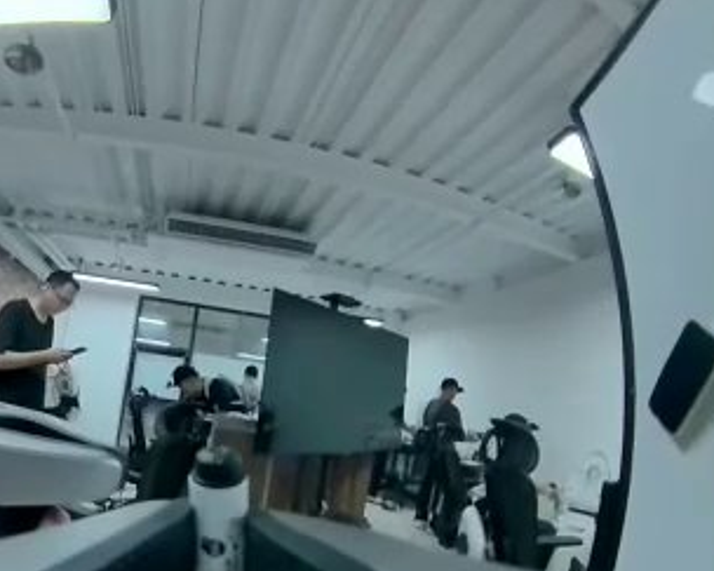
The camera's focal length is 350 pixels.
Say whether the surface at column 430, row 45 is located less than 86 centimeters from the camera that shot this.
No
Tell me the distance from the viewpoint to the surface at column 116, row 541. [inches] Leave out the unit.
2.2
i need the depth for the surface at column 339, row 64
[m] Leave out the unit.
1.844
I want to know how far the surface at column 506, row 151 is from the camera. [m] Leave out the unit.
2.578
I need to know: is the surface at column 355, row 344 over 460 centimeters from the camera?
No
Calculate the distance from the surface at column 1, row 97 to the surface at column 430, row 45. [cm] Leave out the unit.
266.9
